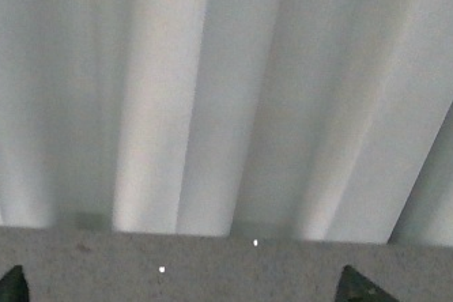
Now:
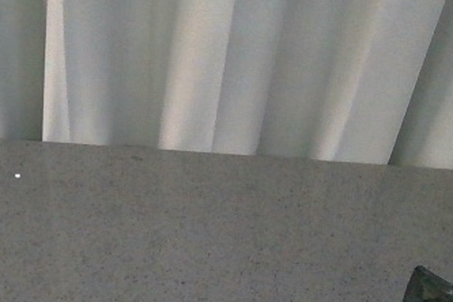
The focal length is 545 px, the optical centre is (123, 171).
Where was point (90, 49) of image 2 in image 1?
[16, 126]
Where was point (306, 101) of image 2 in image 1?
[291, 174]
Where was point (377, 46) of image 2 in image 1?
[381, 122]
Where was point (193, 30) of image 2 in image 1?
[147, 104]
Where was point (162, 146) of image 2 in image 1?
[116, 229]
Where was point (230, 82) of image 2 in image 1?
[196, 160]
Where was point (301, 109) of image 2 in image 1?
[284, 183]
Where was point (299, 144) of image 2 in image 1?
[283, 225]
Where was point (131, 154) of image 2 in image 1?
[77, 241]
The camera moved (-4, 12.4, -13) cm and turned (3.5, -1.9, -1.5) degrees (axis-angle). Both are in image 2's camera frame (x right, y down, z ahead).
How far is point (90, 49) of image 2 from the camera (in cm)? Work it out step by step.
Same point in image 1: (16, 126)
Lens distortion: small
With the camera's turn undone = (16, 126) rotated by (-3.5, 1.9, 1.5) degrees = (36, 157)
Disparity in y = 157 - 49 = 108 px
Pixels from centre = 157 - 171 = -14 px
Depth = (focal length · move down - pixels from centre · move ahead) / disparity = (545 · 12.4 - (-14) · (-13)) / 108 = (6758 - 182) / 108 = 6576 / 108 = 60.9 cm
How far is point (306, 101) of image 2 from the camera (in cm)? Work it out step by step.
Same point in image 1: (291, 174)
Lens distortion: small
With the camera's turn undone = (291, 174) rotated by (-3.5, 1.9, 1.5) degrees = (311, 212)
Disparity in y = 212 - 101 = 111 px
Pixels from centre = 212 - 171 = 41 px
Depth = (focal length · move down - pixels from centre · move ahead) / disparity = (545 · 12.4 - 41 · (-13)) / 111 = (6758 - (-533)) / 111 = 7291 / 111 = 65.7 cm
